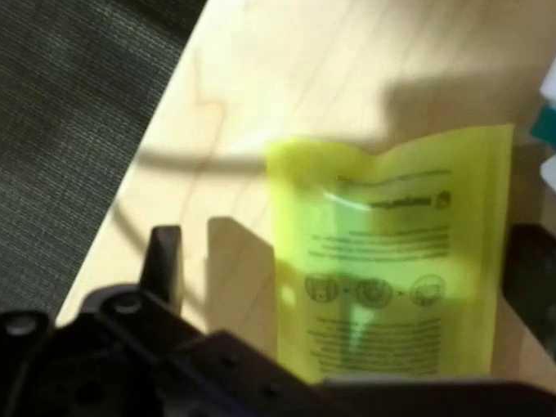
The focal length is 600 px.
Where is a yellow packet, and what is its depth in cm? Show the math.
Position in the image: (392, 217)
Endpoints: (276, 262), (502, 249)
Span in the image = √((502 − 276)² + (262 − 249)²) = 226 px
Real span ≈ 6.0 cm
Depth = focal length × real span ÷ span in the image = 600 × 6.0 ÷ 226 = 15.9 cm
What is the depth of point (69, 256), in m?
1.16
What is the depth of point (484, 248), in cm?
15.6
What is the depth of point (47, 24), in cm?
100.1
